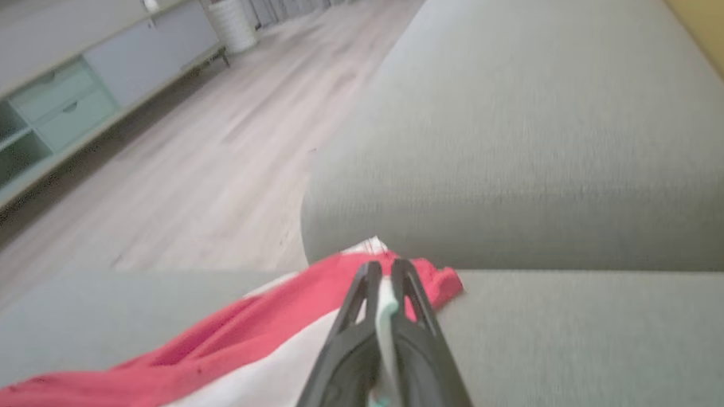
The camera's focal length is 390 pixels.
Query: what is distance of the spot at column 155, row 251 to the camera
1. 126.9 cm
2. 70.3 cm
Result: 1. 126.9 cm
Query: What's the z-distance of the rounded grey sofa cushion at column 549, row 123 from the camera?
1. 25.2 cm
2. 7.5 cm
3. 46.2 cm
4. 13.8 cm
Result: 3. 46.2 cm
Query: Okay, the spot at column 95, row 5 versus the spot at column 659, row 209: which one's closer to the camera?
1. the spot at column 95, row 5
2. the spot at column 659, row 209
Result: 2. the spot at column 659, row 209
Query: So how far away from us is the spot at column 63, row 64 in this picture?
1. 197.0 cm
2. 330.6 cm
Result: 1. 197.0 cm
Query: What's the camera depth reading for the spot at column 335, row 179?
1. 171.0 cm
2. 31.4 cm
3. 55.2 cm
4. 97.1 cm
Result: 3. 55.2 cm
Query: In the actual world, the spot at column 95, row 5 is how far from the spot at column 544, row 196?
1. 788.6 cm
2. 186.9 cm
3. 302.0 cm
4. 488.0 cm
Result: 3. 302.0 cm
